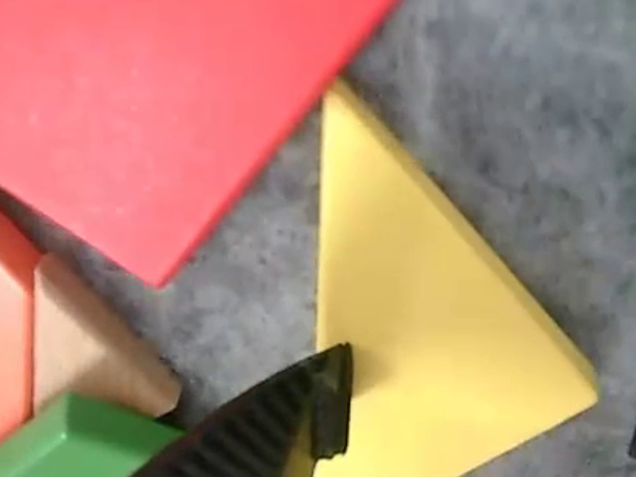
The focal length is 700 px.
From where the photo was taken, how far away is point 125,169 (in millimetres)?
106

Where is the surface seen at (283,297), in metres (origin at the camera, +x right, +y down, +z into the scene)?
(-0.006, 0.010, 0.119)

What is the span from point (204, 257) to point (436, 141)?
0.142 feet

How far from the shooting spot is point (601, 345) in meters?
0.117

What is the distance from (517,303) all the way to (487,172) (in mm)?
22

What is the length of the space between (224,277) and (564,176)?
0.057 m

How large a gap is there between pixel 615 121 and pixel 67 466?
104 mm

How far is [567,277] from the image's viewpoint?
11.1 centimetres

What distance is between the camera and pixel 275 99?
98mm

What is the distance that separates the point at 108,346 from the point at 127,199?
0.030 m

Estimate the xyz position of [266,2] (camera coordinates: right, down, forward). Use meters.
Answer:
(-0.007, -0.031, 0.092)

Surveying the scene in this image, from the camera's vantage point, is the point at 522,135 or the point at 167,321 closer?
the point at 522,135

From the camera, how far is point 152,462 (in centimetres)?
9.5

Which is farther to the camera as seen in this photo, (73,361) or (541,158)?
(73,361)

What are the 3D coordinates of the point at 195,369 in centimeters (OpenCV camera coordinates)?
(-2.2, 2.4, 12.9)

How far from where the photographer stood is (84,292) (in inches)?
4.90

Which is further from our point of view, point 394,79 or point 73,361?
point 73,361

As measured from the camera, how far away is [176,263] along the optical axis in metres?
0.113

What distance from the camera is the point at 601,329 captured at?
0.377 ft

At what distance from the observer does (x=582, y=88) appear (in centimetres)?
9.6

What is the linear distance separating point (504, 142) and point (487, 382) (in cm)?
4.0
